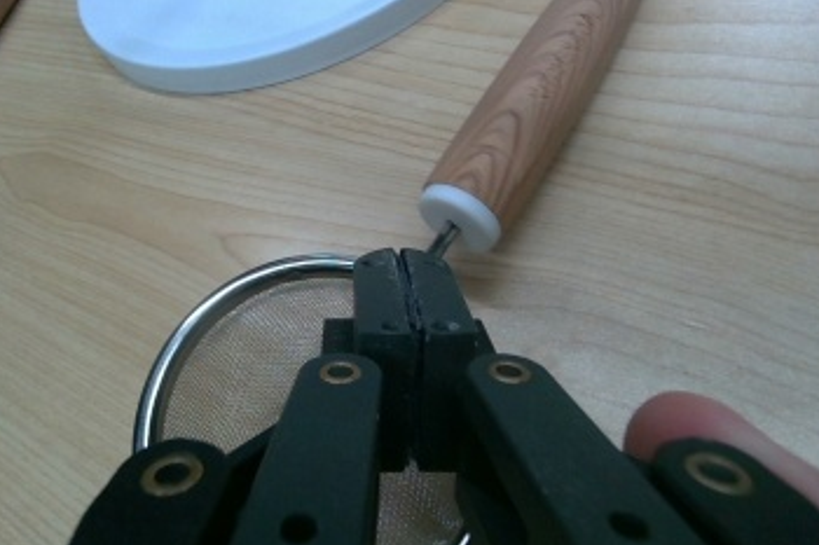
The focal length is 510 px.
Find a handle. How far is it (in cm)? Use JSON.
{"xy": [490, 171], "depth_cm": 11.8}
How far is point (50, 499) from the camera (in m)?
0.14
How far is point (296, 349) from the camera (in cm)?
12.5
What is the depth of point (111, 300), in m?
0.16
